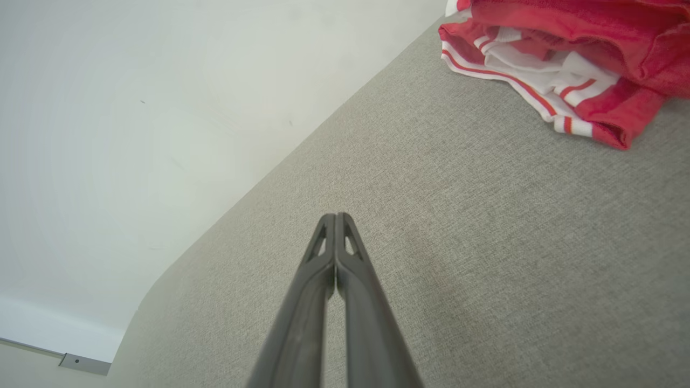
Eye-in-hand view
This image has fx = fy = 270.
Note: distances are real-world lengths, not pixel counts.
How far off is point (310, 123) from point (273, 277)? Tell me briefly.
Looks like 17 inches.
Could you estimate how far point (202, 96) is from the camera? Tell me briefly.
21 inches, roughly.
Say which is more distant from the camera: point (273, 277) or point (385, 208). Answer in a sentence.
I'd go with point (273, 277).
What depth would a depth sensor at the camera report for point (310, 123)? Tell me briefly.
Somewhere near 24 inches.
